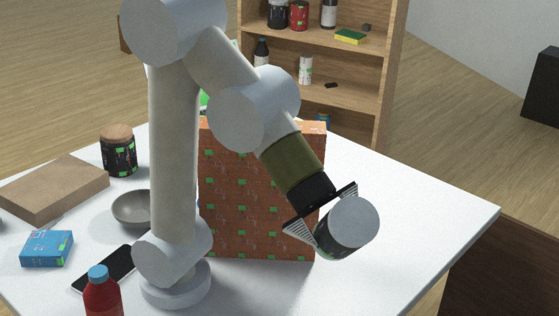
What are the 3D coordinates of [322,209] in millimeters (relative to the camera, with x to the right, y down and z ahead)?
(98, 119, 1263)

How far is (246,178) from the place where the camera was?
1.010 metres

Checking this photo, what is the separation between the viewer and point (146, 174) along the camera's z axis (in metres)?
1.359

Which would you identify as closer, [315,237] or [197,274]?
[315,237]

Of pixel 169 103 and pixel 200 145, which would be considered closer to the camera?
pixel 169 103

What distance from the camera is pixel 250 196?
3.382 ft

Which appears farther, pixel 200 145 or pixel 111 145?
pixel 111 145

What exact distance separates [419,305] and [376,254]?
98.9cm

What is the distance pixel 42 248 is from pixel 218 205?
356mm

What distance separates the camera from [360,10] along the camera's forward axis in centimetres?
228.8

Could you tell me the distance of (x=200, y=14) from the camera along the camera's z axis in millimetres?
727

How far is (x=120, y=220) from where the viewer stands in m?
1.142

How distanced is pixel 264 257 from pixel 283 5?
1.360 meters

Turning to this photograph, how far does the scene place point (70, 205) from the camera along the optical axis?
1219 mm

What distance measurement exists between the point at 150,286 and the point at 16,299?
0.802 feet

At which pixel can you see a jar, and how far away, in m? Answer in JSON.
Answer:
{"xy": [118, 150], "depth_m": 1.294}

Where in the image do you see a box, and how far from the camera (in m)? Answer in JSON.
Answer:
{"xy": [53, 189], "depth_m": 1.217}

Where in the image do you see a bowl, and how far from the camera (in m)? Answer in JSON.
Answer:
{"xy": [133, 209], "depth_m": 1.225}

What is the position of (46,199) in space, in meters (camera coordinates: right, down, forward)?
(-0.502, 0.090, 1.185)

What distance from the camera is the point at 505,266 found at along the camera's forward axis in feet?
4.600

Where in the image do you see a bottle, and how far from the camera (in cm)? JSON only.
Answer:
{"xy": [346, 228], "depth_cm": 69.2}
